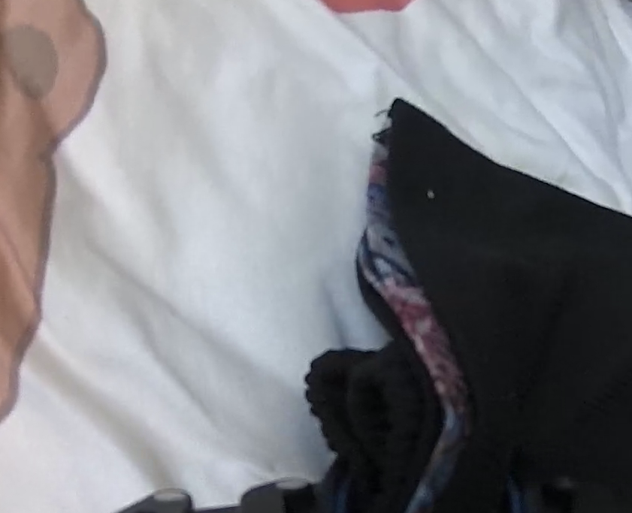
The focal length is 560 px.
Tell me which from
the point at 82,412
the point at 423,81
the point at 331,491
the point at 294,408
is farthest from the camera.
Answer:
the point at 423,81

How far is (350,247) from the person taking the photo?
190mm

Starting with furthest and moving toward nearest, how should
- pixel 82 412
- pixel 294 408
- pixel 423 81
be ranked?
pixel 423 81
pixel 294 408
pixel 82 412

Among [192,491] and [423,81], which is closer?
[192,491]

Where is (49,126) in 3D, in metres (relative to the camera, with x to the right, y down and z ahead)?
(-0.090, -0.044, 0.165)

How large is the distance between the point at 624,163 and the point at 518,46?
8.7 cm

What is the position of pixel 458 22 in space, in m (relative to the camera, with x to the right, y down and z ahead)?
(0.065, -0.118, 0.250)

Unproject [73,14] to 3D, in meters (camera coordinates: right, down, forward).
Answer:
(-0.095, -0.092, 0.180)

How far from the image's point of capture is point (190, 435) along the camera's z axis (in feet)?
0.494

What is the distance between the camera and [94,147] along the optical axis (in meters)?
0.169

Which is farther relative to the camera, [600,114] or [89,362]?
[600,114]

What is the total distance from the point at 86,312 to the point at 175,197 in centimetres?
4.6

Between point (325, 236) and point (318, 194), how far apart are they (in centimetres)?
1.6

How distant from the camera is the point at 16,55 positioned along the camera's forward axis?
16.6 centimetres

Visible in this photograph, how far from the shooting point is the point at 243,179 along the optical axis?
18.3cm

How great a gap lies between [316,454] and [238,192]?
88 millimetres

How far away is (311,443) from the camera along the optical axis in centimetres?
16.2

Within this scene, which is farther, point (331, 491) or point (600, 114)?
point (600, 114)

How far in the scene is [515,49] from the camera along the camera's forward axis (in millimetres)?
258

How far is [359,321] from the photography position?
0.596 ft

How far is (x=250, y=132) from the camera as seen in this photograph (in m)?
0.190

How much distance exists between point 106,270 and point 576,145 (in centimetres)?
22.0

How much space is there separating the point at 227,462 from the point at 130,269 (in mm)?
64
